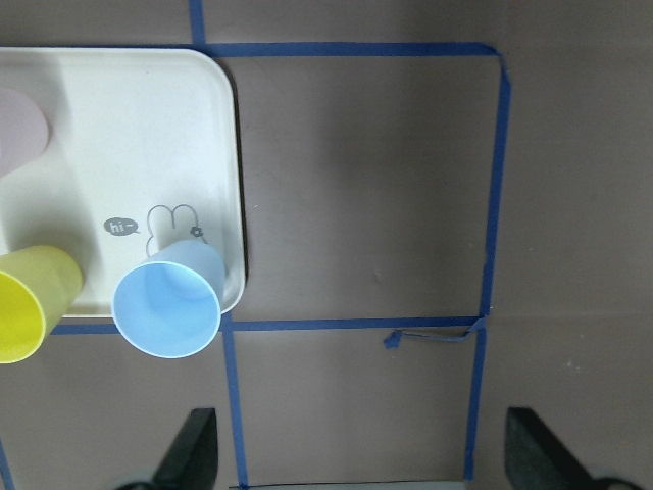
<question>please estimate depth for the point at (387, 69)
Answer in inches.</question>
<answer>14.5in</answer>
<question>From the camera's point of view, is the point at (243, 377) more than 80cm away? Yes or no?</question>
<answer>no</answer>
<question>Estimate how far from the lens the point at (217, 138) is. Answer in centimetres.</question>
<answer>37.8cm</answer>
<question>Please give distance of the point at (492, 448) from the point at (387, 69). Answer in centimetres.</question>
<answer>39.3cm</answer>
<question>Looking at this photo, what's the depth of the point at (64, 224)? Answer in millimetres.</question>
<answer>395mm</answer>
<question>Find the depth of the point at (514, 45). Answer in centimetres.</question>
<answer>36.7cm</answer>
